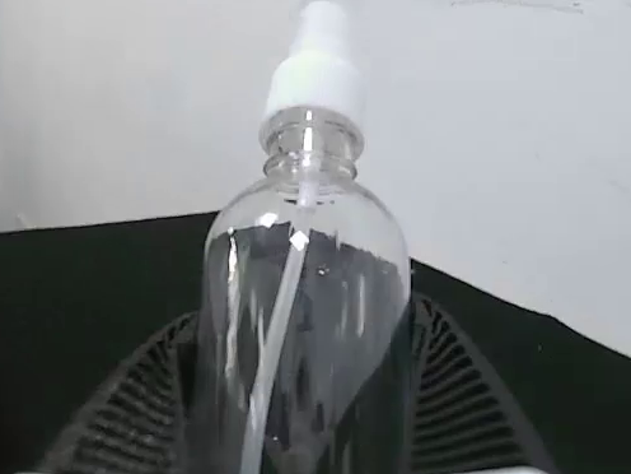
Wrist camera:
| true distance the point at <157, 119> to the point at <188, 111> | 0.09 metres. |
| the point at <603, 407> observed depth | 0.29 metres. |
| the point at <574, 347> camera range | 0.34 metres. |
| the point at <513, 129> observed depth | 0.43 metres. |
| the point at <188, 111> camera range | 0.75 metres. |
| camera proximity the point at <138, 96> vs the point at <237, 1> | The point at <237, 1>. |
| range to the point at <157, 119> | 0.82 metres. |
